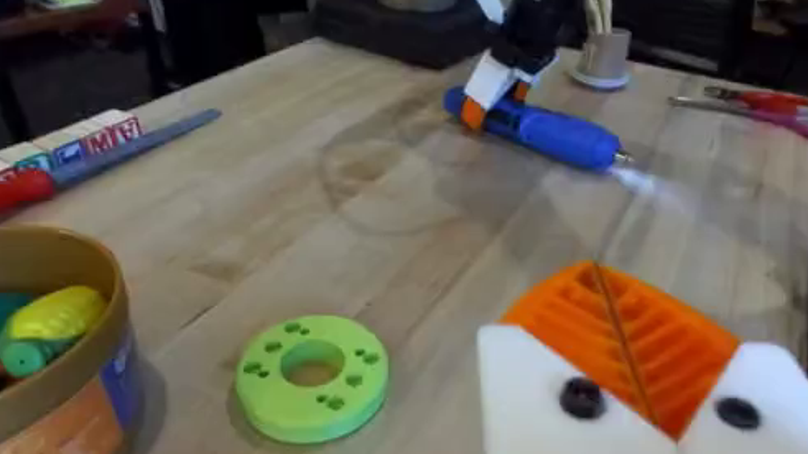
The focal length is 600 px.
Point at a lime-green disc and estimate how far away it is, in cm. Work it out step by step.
Position in the image: (313, 364)
Opposite edges: (236, 379), (387, 379)
Apparent size = 387 - 236 = 151 px
Real size ≈ 8.6 cm
Depth = focal length × real size / apparent size = 600 × 8.6 / 151 = 34.2 cm
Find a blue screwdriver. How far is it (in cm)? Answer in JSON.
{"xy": [561, 137], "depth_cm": 60.9}
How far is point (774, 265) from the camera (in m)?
0.500
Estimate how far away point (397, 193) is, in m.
0.559
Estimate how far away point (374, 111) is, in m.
0.707
